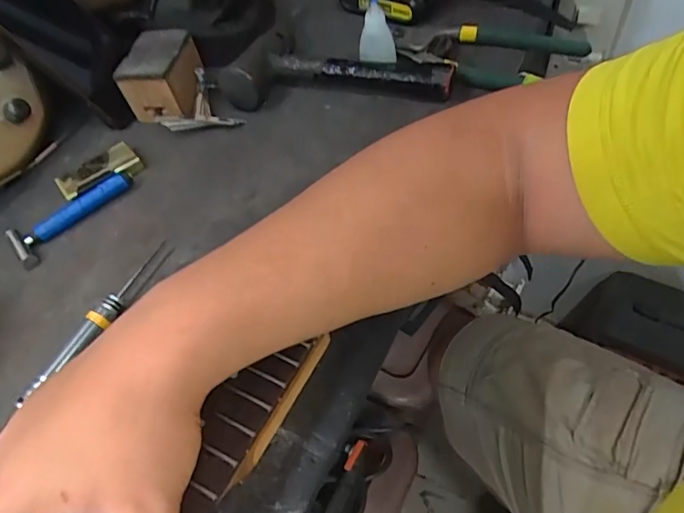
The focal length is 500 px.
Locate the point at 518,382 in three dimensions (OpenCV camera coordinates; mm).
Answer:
(181, 130, 515)

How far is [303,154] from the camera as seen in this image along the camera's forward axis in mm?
436

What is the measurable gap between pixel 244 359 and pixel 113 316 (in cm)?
14.1

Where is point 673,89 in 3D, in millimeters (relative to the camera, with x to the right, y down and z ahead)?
(157, -79, 238)

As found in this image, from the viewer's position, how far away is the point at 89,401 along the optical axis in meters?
0.233

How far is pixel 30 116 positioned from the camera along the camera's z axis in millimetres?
452

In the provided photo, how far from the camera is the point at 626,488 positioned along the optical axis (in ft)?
1.378

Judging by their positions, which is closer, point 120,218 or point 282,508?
point 282,508

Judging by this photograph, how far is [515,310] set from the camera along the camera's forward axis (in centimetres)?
75.8

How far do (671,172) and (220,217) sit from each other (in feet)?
1.008

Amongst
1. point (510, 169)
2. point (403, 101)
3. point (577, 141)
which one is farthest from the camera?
point (403, 101)

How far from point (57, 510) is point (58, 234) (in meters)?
0.256

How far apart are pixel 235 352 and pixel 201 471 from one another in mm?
65

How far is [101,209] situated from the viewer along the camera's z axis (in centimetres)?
42.7

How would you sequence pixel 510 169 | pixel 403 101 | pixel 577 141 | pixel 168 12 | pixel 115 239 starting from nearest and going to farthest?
pixel 577 141 → pixel 510 169 → pixel 115 239 → pixel 403 101 → pixel 168 12

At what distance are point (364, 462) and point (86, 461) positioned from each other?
0.407 meters

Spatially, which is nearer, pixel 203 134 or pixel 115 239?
pixel 115 239

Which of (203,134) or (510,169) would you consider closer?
(510,169)

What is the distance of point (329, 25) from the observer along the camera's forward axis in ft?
2.020

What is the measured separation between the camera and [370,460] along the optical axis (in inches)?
22.91

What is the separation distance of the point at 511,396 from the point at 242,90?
40.2 centimetres

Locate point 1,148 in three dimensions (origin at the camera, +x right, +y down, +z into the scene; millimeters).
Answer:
(-301, -95, 443)

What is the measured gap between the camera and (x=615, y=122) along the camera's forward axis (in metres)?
0.258
